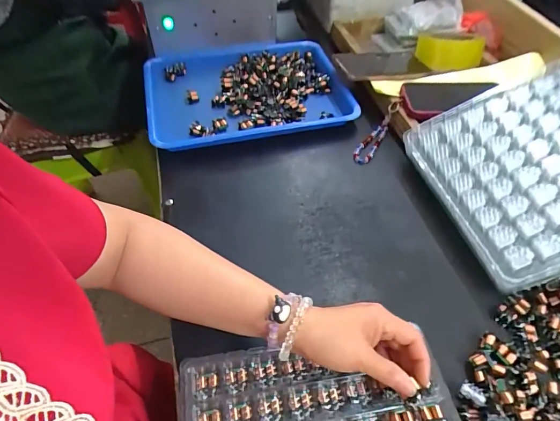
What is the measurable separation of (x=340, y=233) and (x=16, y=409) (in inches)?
14.54

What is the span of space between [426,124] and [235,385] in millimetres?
427

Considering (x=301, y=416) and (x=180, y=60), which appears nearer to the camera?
(x=301, y=416)

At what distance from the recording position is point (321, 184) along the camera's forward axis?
0.535 meters

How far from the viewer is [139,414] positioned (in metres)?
0.372

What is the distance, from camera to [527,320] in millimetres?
404

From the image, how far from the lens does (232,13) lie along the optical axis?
67.6 centimetres

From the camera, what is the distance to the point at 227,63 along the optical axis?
677 mm

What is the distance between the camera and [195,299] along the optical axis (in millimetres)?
336

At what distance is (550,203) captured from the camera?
16.40 inches

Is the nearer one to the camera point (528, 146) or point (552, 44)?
point (528, 146)

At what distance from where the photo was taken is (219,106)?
24.72 inches

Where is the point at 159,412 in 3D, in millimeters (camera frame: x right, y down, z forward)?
(-157, 263, 484)

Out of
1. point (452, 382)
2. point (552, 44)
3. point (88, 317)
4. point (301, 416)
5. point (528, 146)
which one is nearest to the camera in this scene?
point (88, 317)

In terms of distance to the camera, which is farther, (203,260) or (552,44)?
(552,44)

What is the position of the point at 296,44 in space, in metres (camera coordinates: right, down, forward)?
(0.033, -0.329, 0.735)

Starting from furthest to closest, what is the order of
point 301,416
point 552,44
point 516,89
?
point 552,44 → point 516,89 → point 301,416

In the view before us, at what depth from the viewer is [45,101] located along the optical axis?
2.806 ft

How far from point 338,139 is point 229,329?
1.233 feet

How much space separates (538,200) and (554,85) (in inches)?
6.89

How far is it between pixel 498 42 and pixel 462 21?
0.078 m

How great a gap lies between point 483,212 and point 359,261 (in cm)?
15.8

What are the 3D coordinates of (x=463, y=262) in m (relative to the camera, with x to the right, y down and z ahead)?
(0.234, 0.067, 0.474)
